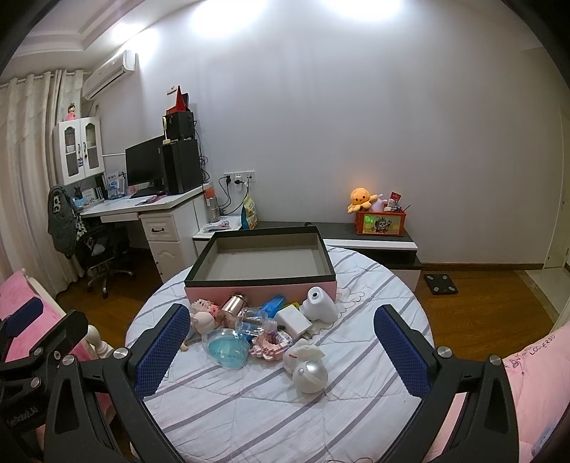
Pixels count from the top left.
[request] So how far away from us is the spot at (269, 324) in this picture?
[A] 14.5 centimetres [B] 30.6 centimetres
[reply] B
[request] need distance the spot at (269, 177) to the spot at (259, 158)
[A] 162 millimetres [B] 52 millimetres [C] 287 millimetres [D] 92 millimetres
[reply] A
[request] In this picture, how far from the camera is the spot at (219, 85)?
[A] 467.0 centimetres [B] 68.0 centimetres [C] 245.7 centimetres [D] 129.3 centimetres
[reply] D
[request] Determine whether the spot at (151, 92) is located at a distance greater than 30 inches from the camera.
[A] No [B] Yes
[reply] B
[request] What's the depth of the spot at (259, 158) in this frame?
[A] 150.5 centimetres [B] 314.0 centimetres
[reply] A
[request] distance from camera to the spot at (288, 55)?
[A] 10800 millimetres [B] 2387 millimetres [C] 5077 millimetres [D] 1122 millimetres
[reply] D
